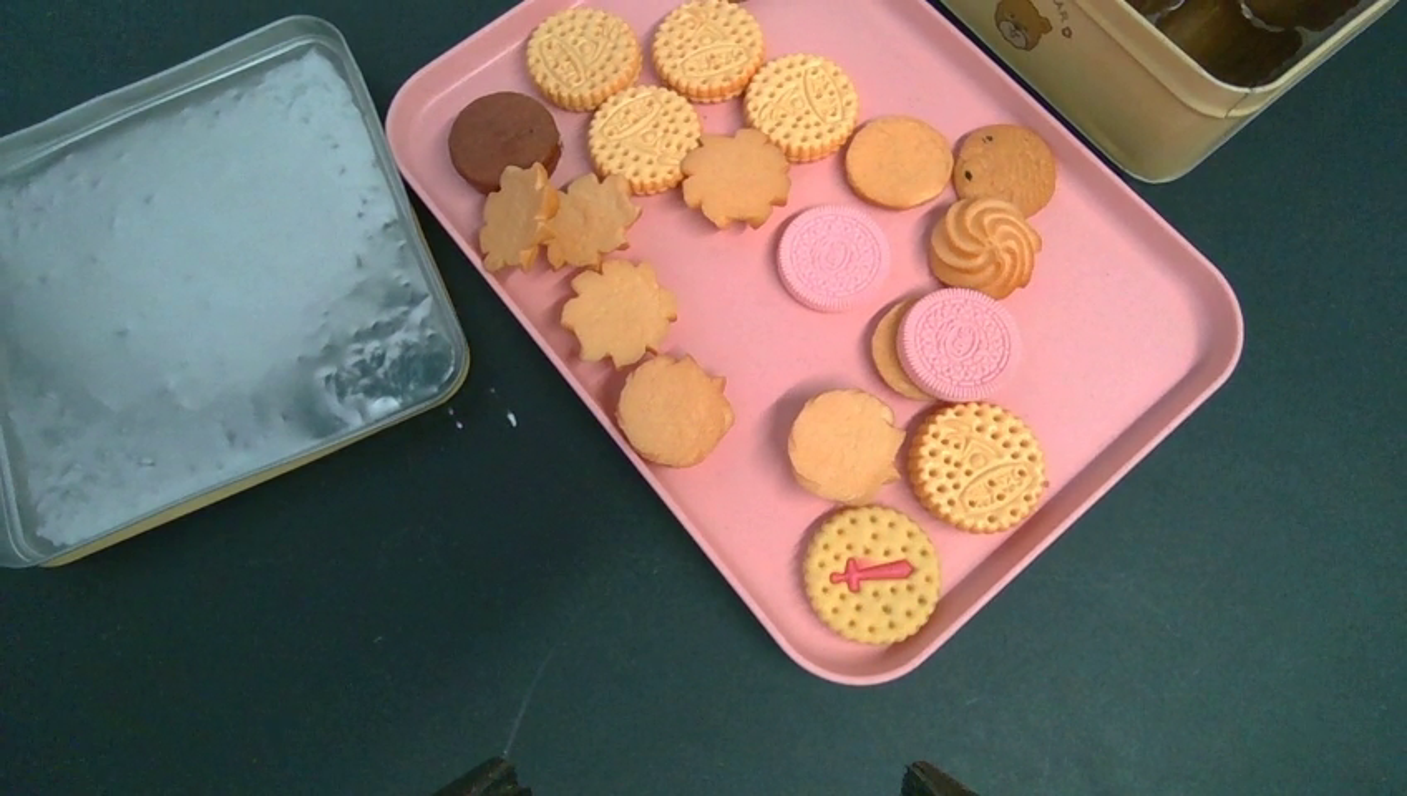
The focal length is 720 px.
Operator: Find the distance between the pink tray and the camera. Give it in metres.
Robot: 0.280 m
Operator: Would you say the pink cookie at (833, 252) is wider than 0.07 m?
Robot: no
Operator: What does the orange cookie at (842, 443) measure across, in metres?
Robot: 0.040 m
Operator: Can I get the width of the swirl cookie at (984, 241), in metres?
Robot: 0.040 m
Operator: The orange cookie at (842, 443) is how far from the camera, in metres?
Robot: 0.256 m
